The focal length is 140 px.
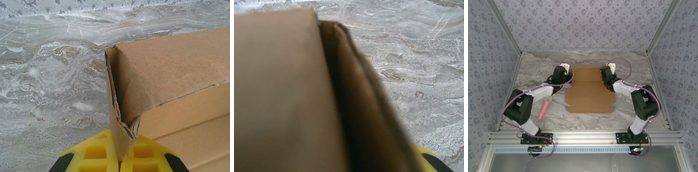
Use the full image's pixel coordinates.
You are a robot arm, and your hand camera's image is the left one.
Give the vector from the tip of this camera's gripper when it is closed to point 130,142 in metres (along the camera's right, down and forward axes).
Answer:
(0.005, -0.012, -0.035)

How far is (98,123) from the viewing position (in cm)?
21.5

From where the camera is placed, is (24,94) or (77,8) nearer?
(24,94)

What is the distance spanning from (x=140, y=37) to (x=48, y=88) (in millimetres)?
226

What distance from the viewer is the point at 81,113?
220mm

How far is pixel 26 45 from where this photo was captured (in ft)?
0.907

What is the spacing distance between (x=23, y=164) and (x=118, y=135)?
7.14 inches

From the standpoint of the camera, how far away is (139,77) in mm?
70

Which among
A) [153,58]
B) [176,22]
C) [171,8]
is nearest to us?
[153,58]

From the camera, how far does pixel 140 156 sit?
7.1 cm

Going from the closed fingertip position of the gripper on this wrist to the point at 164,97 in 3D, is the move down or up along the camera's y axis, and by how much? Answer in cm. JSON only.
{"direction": "up", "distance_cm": 3.0}

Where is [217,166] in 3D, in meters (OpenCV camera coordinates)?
(0.135, 0.107, 0.187)

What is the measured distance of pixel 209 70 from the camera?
74 millimetres

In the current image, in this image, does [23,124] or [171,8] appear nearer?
[23,124]

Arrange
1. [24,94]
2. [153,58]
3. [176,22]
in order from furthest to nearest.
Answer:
[176,22]
[24,94]
[153,58]

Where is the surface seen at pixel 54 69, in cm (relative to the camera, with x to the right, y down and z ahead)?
(-11.4, -2.9, 25.5)

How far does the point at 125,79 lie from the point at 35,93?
201 mm

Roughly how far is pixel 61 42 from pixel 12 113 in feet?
0.536

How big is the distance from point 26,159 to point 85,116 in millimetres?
91

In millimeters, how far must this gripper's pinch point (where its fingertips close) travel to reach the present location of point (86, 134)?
126

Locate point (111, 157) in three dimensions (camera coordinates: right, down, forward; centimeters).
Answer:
(-0.2, 3.1, 6.0)

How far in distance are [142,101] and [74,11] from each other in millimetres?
387

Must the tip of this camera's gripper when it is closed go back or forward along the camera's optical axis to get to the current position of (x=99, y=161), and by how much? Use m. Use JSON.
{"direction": "back", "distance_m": 0.035}

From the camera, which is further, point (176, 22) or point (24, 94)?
point (176, 22)

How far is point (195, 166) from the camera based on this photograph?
7.27 inches

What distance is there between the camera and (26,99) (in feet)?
0.726

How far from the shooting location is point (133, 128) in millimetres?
63
